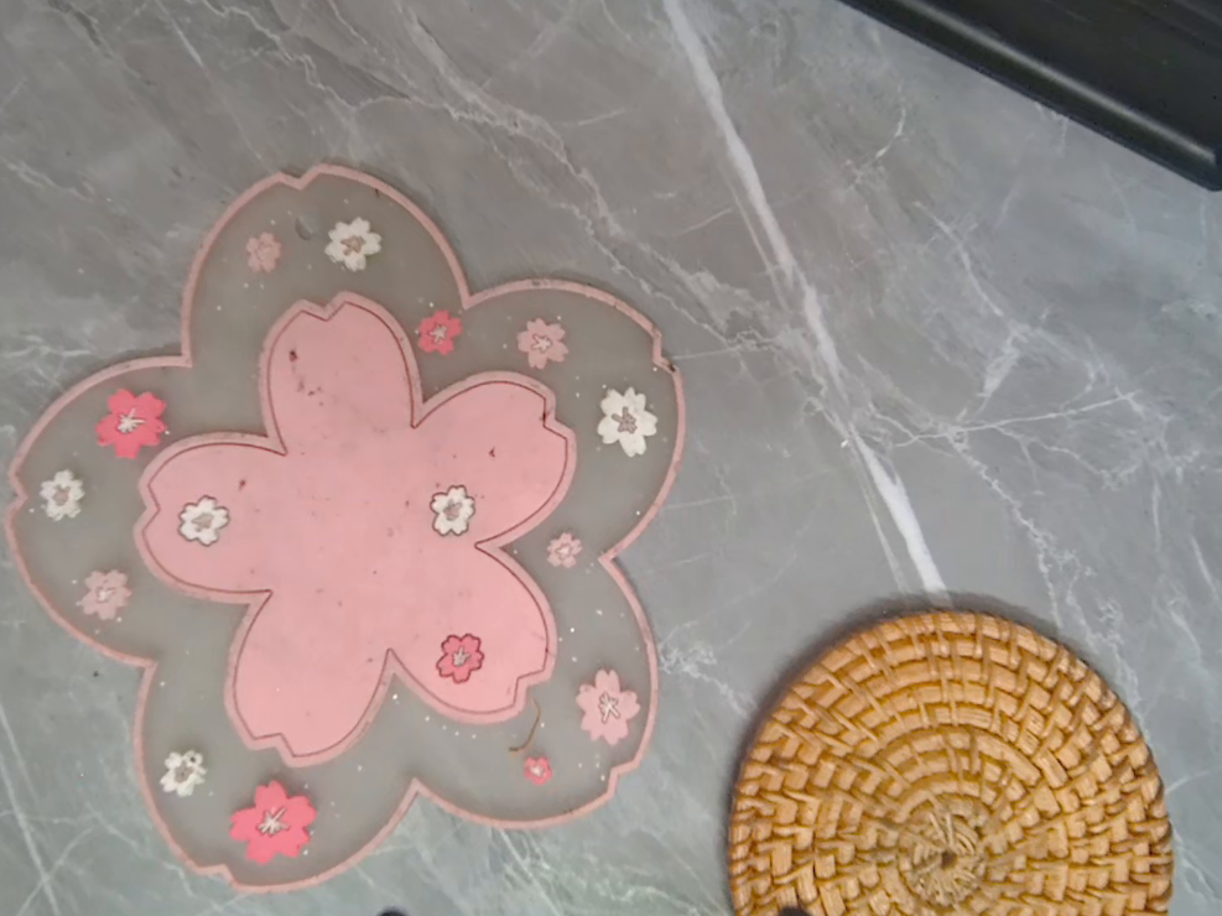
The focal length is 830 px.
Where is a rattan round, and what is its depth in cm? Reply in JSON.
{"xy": [953, 848], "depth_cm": 19.8}
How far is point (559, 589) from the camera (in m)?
0.197
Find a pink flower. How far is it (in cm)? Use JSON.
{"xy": [347, 526], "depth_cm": 19.4}
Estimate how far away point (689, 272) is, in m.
0.202
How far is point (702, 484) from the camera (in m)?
0.201
